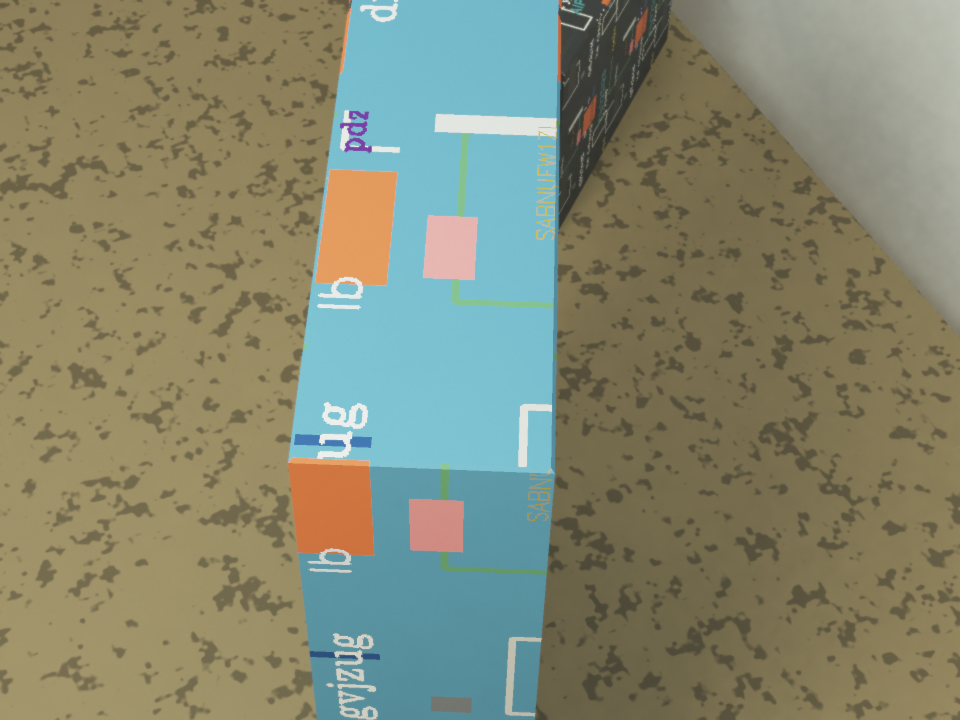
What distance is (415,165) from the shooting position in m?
0.407

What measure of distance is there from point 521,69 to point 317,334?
0.095 metres

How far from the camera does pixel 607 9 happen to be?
2.569 feet

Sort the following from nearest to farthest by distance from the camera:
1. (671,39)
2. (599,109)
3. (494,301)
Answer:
(494,301) → (599,109) → (671,39)

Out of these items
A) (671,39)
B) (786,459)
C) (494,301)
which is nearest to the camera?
(494,301)

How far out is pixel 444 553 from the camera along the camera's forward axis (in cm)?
37.6

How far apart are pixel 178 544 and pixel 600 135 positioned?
0.940ft

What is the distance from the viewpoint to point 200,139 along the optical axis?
2.851 ft

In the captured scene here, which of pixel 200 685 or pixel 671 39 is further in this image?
pixel 671 39

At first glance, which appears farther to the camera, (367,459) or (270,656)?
(270,656)

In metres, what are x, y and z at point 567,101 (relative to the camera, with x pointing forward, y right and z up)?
(0.770, 0.038, 0.112)

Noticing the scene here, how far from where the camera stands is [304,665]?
2.245ft

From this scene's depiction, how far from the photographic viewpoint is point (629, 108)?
34.96 inches

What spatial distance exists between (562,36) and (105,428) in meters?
0.257

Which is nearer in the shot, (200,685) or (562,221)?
(200,685)

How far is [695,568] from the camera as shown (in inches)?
28.16

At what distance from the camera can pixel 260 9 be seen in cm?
93.2

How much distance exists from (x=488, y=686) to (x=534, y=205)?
114mm

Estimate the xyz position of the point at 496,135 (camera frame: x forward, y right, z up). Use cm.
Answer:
(41.3, 0.4, 5.2)

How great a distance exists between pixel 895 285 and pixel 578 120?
0.538 ft

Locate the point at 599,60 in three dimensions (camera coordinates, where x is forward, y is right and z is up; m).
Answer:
(0.799, 0.054, 0.134)

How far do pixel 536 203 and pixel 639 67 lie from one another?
1.635 ft

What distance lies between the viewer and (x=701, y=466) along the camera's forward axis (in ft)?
2.453
